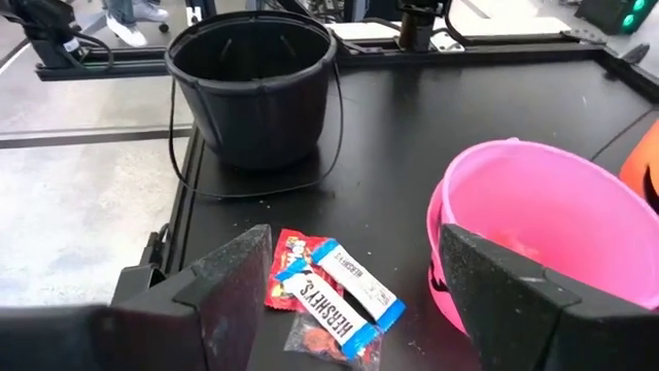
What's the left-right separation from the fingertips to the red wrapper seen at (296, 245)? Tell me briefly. Close to 43 millimetres left.
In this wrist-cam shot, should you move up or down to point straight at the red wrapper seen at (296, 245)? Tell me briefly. Down.
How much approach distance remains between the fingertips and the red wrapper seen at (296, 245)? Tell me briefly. Estimated 189 millimetres.
